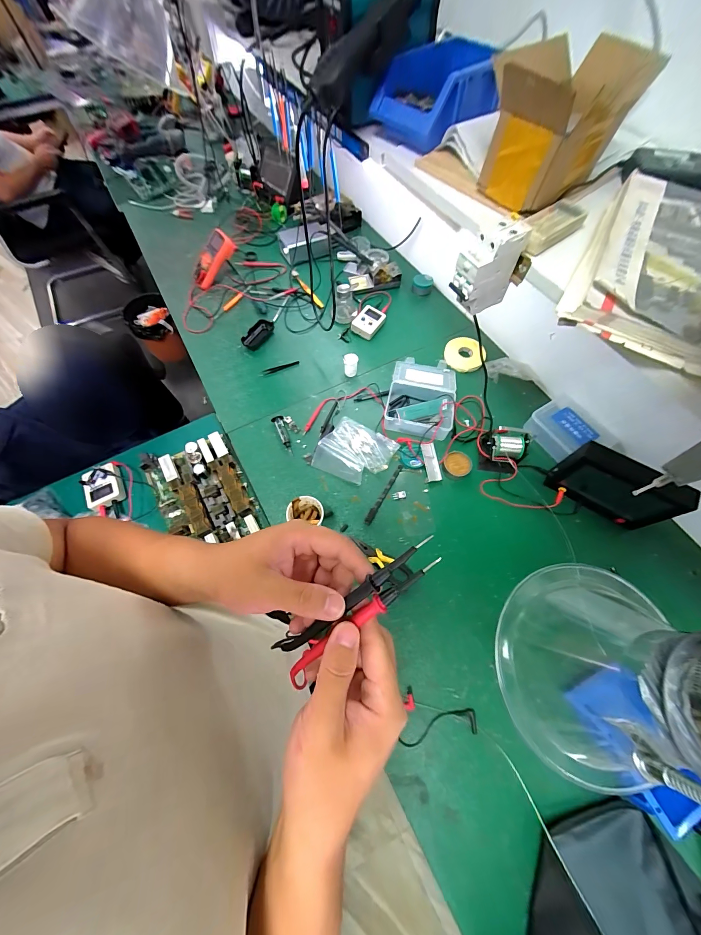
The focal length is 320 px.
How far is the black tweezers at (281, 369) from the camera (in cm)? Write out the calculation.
Opposite edges: (262, 373), (299, 363)
Physical span across the view ≈ 11.0 cm
Apparent span = sqrt((299 - 262)^2 + (373 - 363)^2) = 38 px
Distance from the camera = focal length * physical span / apparent span = 320 * 11.0 / 38 = 92.6 cm
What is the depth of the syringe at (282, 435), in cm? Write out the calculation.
Opposite edges: (275, 416), (291, 451)
Physical span across the view ≈ 9.6 cm
Apparent span = sqrt((291 - 275)^2 + (451 - 416)^2) = 38 px
Distance from the camera = focal length * physical span / apparent span = 320 * 9.6 / 38 = 80.8 cm
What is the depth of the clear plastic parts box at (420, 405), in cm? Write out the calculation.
Opposite edges: (412, 359), (412, 439)
Physical span across the view ≈ 21.0 cm
Apparent span = 439 - 359 = 80 px
Distance from the camera = focal length * physical span / apparent span = 320 * 21.0 / 80 = 84.0 cm
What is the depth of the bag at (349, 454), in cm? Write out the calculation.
Opposite edges: (322, 437), (386, 469)
Physical span across the view ≈ 17.5 cm
Apparent span = sqrt((386 - 322)^2 + (469 - 437)^2) = 72 px
Distance from the camera = focal length * physical span / apparent span = 320 * 17.5 / 72 = 77.8 cm
